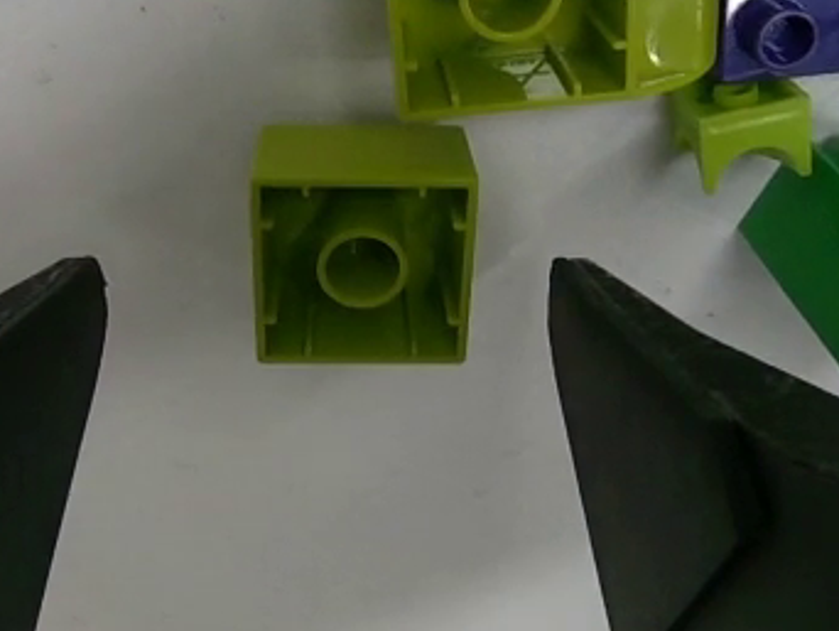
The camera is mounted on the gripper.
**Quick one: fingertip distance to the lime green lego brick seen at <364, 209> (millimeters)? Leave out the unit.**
18

